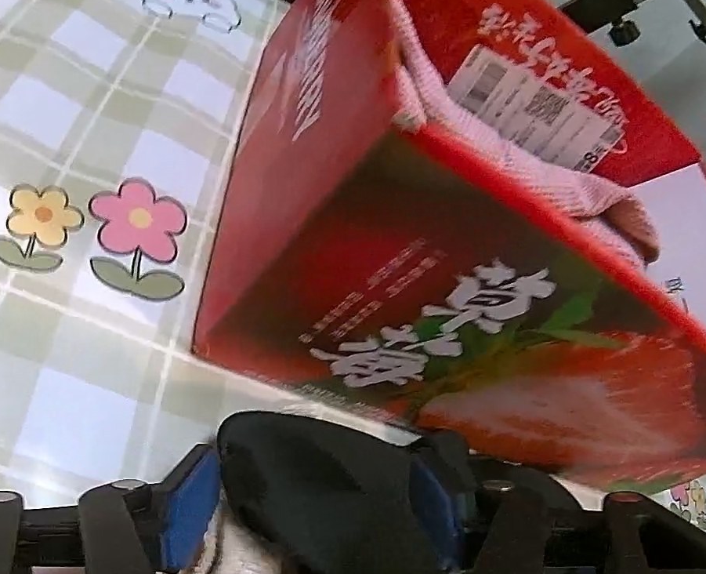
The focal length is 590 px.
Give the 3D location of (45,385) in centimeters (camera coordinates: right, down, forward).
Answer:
(-10.2, 3.2, 17.3)

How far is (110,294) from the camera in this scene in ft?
0.67

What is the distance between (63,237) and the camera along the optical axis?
0.665ft

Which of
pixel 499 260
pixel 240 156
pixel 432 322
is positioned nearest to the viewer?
pixel 499 260

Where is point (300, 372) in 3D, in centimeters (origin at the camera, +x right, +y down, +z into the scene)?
(-1.9, 3.1, 21.4)

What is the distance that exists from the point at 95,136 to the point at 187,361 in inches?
4.33

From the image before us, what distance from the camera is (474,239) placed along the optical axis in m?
0.15

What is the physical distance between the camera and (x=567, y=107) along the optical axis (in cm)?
36.4

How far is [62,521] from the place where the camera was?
0.284 feet

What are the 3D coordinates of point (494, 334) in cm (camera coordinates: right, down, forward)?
(4.6, 1.5, 18.7)

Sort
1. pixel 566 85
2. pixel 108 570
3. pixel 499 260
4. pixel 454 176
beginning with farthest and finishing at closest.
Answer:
pixel 566 85 > pixel 499 260 > pixel 454 176 > pixel 108 570

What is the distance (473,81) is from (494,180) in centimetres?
24.5

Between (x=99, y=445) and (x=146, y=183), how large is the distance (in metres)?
0.12

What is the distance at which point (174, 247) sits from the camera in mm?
231

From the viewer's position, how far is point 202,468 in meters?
0.13

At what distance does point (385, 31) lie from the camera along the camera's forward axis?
0.500 ft

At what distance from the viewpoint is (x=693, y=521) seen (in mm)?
373

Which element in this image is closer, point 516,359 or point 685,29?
point 516,359

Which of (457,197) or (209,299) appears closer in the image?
(457,197)

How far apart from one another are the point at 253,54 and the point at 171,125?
96 millimetres

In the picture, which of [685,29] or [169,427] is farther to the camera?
[685,29]

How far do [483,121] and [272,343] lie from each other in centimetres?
24.7

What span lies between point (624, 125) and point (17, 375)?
1.278 ft
